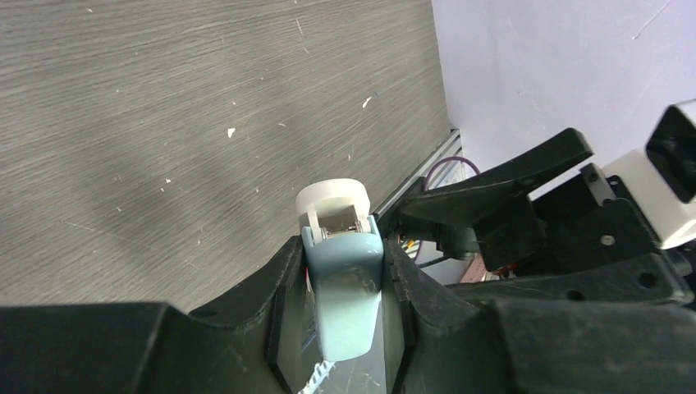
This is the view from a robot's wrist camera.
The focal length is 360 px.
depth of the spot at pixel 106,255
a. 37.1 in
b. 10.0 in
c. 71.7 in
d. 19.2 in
b.
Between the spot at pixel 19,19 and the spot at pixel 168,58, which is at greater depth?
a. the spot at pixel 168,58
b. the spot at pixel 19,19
a.
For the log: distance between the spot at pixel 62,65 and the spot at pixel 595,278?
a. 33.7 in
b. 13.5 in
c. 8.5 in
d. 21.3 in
b.
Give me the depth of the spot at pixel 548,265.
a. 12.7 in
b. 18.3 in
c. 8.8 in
c.
